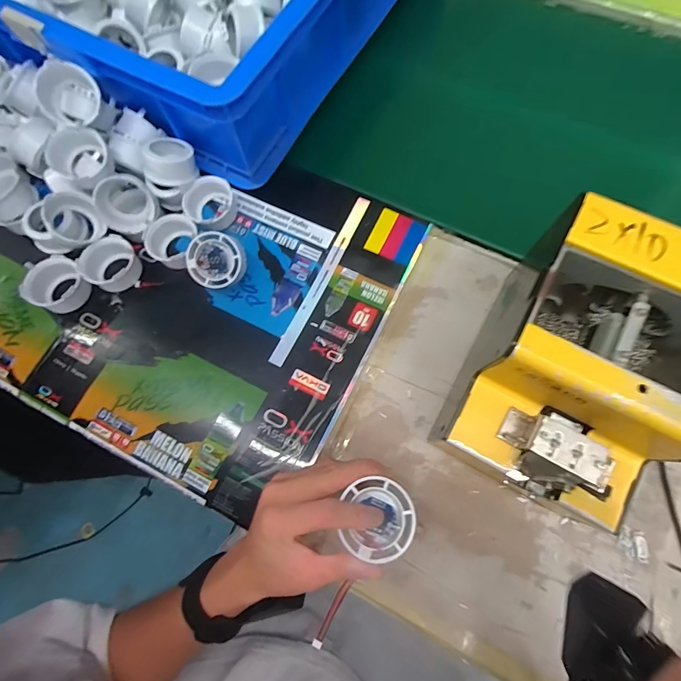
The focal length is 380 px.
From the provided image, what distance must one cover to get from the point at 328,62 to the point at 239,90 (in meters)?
0.165

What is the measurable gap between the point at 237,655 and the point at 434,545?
248mm

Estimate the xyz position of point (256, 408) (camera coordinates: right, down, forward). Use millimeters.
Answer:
(-80, 65, 357)

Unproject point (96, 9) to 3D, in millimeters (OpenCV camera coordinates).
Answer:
(-260, -353, 401)

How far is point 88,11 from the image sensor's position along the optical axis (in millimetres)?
394

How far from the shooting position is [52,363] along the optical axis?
37.7cm

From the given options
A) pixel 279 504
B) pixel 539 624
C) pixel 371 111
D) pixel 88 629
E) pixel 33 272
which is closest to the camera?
pixel 279 504

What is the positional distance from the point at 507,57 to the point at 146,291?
628 mm

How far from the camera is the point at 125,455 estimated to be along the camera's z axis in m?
0.349

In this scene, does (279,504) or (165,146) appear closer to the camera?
(279,504)

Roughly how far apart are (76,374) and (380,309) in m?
0.309

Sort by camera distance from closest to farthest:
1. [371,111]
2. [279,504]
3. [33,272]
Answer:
[279,504] → [33,272] → [371,111]

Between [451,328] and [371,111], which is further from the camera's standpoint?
[371,111]

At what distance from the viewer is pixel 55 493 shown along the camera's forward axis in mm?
1105

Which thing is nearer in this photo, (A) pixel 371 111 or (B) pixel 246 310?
(B) pixel 246 310

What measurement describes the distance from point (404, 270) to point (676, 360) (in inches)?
9.10

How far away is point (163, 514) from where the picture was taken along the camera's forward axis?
1021mm

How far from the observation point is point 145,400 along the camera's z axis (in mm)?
359

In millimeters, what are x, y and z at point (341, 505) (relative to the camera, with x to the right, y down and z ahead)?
(1, 110, 251)

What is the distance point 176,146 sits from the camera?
40.4 centimetres

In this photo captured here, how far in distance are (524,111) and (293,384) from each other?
23.92 inches

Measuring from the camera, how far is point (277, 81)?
14.48 inches

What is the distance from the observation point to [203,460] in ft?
1.117
